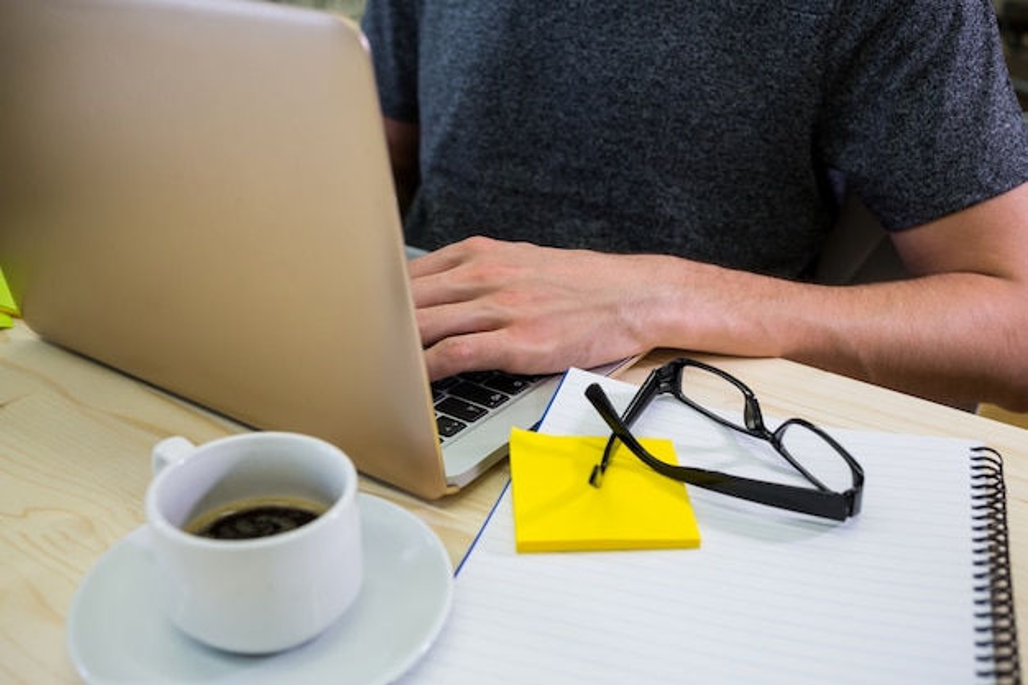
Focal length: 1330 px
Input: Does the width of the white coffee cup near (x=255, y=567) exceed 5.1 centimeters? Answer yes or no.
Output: Yes
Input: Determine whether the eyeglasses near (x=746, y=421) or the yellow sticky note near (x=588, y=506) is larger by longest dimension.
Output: The eyeglasses
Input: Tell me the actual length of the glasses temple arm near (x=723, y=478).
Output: 12.9 centimeters
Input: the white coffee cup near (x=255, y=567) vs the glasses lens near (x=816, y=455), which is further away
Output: The glasses lens
